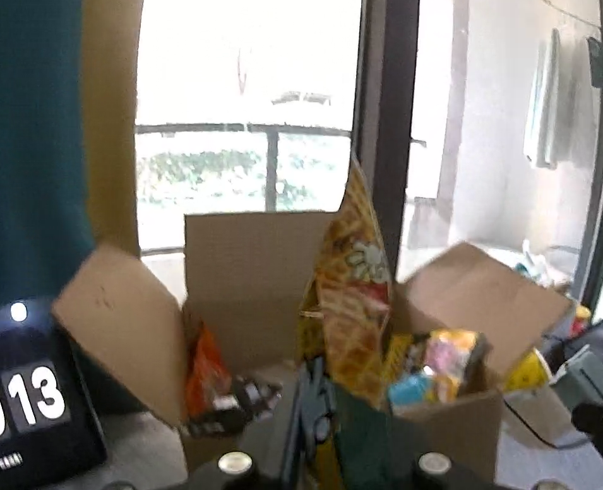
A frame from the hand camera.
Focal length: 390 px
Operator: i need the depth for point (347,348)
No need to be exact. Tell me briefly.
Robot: Roughly 9 centimetres.
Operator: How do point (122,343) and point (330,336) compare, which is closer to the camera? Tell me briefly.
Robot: Point (330,336).
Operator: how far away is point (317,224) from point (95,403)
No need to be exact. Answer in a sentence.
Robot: I'd say 36 centimetres.
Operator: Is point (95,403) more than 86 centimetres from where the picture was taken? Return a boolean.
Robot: false
